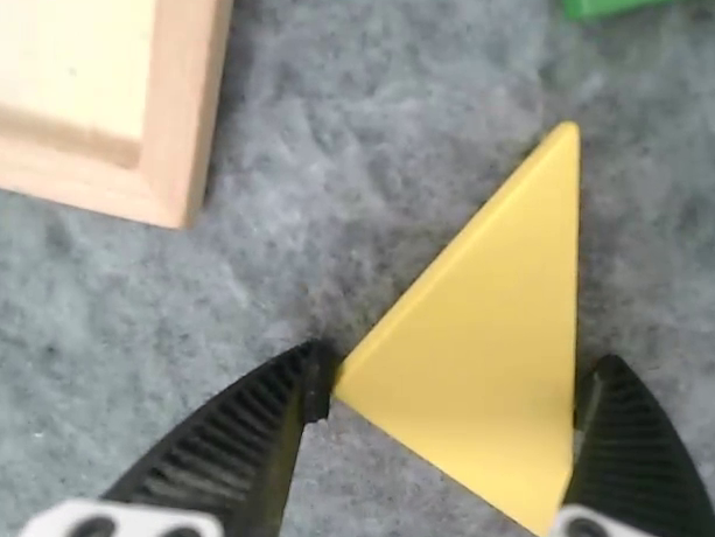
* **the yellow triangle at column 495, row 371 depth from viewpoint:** 10.8 cm
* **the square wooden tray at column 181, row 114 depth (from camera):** 9.2 cm
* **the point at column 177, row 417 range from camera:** 12.4 cm
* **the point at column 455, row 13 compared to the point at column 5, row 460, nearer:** the point at column 455, row 13
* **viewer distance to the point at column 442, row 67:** 9.4 cm
